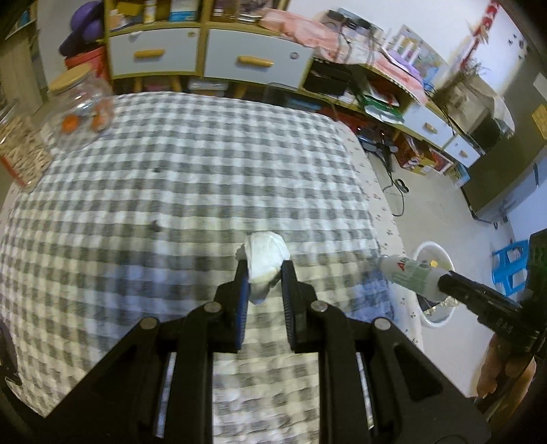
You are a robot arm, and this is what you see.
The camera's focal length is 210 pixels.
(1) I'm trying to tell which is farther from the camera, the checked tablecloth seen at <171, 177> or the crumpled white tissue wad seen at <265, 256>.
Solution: checked tablecloth
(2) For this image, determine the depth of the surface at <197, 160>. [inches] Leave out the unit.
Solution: 11.3
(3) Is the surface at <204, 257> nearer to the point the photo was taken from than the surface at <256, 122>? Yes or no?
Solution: Yes
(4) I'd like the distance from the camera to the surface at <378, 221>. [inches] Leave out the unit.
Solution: 12.7
